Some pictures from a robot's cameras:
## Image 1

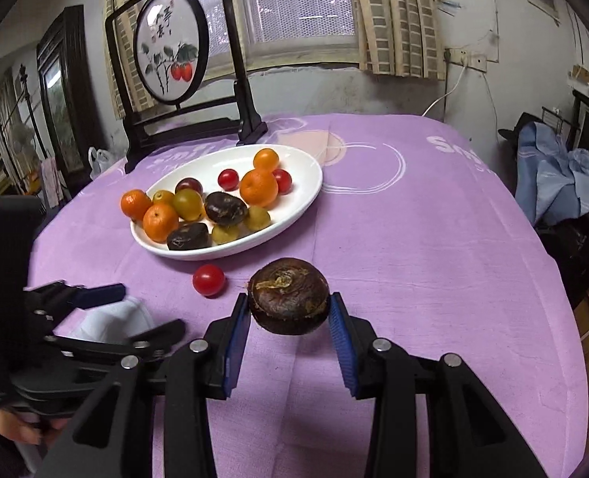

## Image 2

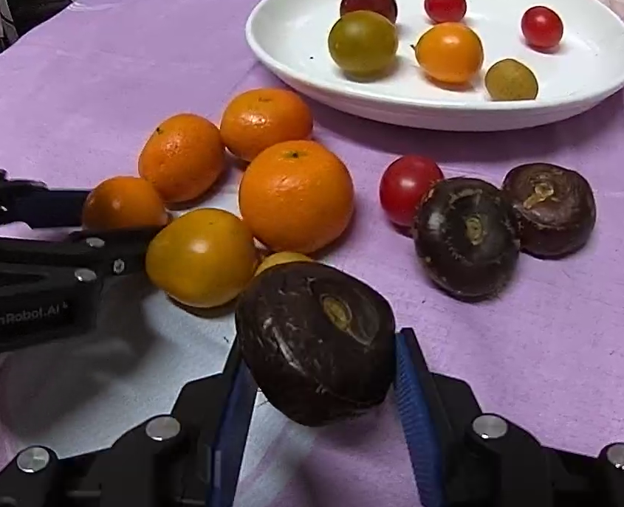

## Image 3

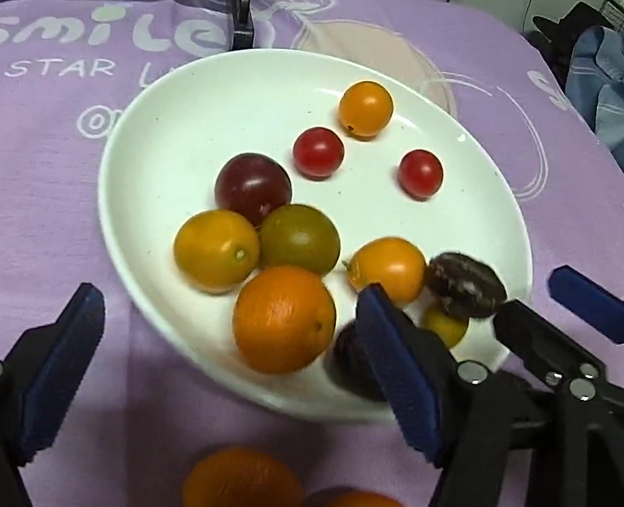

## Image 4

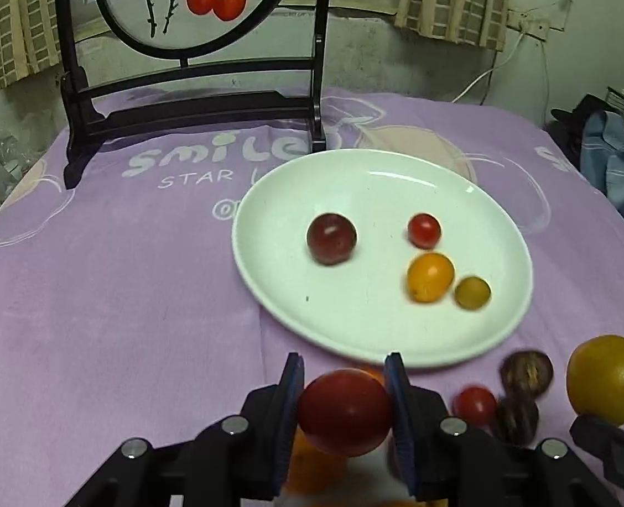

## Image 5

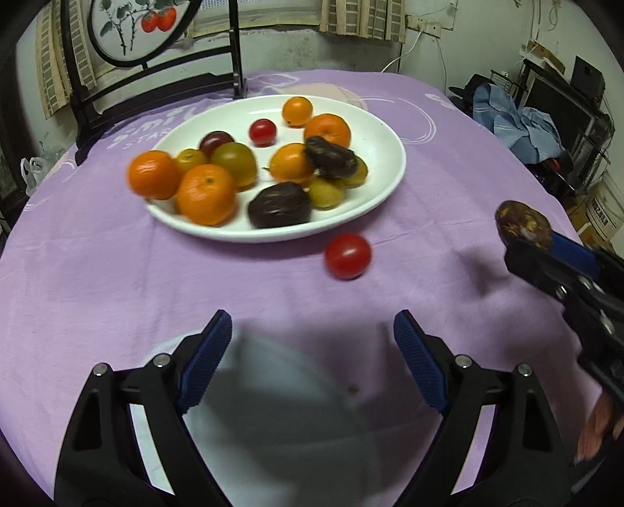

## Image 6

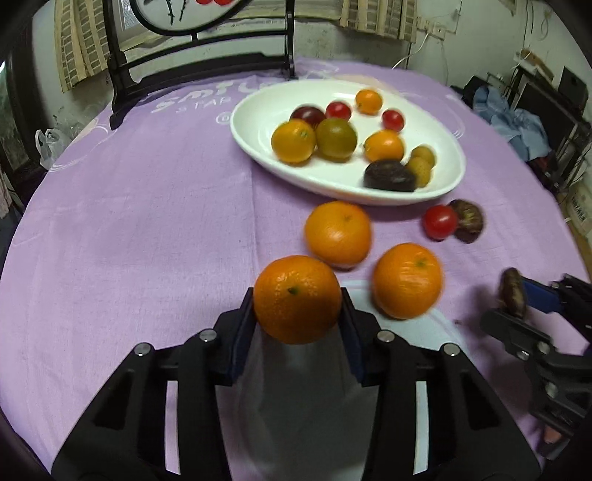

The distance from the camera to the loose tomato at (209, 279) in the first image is 19.7 centimeters.
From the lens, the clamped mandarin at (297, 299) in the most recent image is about 9.4 centimeters away.
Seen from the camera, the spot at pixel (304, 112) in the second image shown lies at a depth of 20.4 centimeters.
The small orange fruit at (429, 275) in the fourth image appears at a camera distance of 23.5 centimeters.
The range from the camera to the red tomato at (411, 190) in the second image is 17.0 centimeters.
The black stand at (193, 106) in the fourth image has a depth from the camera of 40.8 centimeters.
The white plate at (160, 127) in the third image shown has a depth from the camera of 22.0 centimeters.
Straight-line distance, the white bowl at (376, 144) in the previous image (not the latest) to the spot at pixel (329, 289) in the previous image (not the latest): 16.9 centimeters.
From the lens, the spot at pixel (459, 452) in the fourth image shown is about 6.3 centimeters away.
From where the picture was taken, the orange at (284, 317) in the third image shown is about 15.6 centimeters away.
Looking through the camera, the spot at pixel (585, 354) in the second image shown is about 13.4 centimeters away.
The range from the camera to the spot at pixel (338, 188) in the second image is 16.4 centimeters.
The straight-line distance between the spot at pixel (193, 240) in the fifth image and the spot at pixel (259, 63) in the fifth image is 96.9 centimeters.
